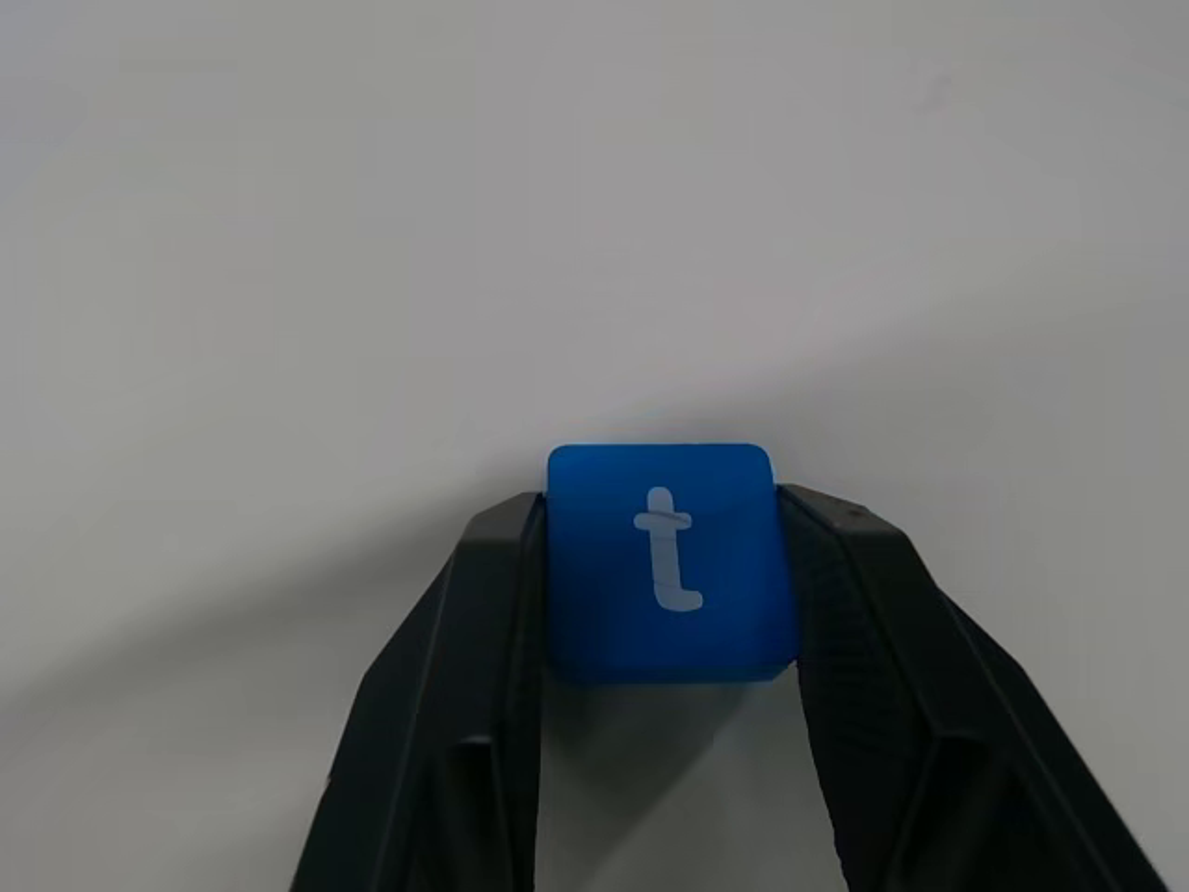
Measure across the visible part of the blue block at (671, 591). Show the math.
Real span: about 3.0 cm
Edge pixels: (669, 446), (673, 680)
Span in the image = sqrt((673 - 669)^2 + (680 - 446)^2) = 234 px
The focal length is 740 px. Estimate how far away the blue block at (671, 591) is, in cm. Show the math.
Distance from the camera = focal length * real span / span in the image = 740 * 3.0 / 234 = 9.5 cm
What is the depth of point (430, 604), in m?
0.070
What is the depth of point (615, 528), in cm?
9.3
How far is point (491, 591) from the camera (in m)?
0.070
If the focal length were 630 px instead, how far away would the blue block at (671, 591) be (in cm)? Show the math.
Distance from the camera = focal length * real span / span in the image = 630 * 3.0 / 234 = 8.1 cm
